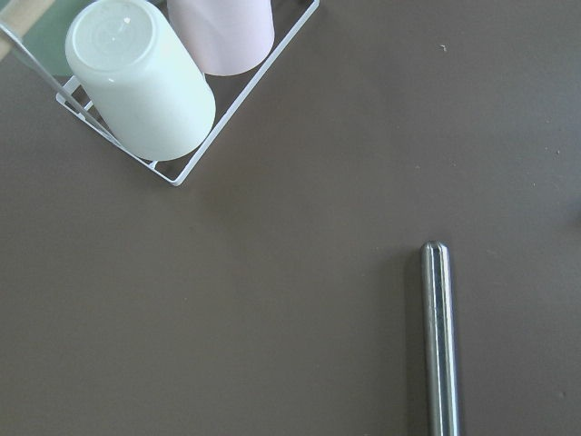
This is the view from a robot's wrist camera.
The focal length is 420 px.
Operator: Estimate depth: the spot at 93,400. Give it in centimeters. Format: JSON
Robot: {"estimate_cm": 34.8}
Operator: In the actual world, the spot at 147,164 is how far from the spot at 521,371? Give it in centimeters. Format: JSON
Robot: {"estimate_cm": 37.5}
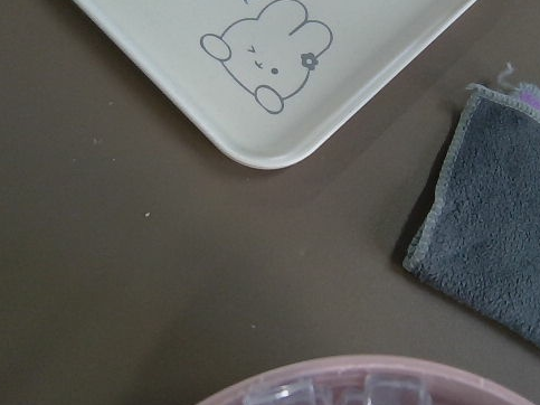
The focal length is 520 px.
Operator: Estimate depth: the spot at 53,298. Give it in centimeters. Format: JSON
Robot: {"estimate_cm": 24.3}
Operator: In the actual world, the spot at 304,71 is how far from the spot at 58,56? Give it in centimeters. Format: JSON
Robot: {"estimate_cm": 13.1}
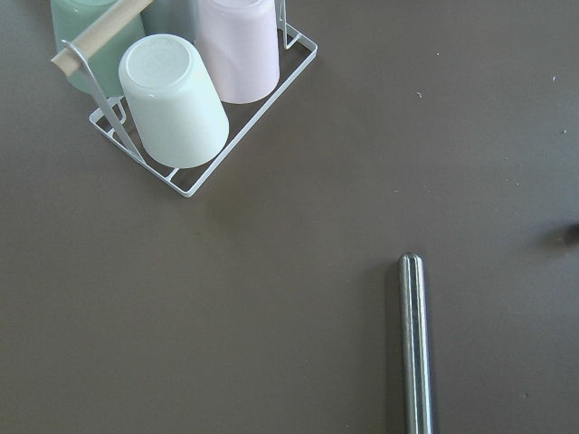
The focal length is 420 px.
Operator: Estimate depth: the spot at 363,282. Give it in centimeters. Format: JSON
Robot: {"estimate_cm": 42.5}
Operator: In the actual world, the spot at 481,90 is how far from the spot at 35,358? Give it in centimeters. Format: JSON
Robot: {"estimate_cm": 54.8}
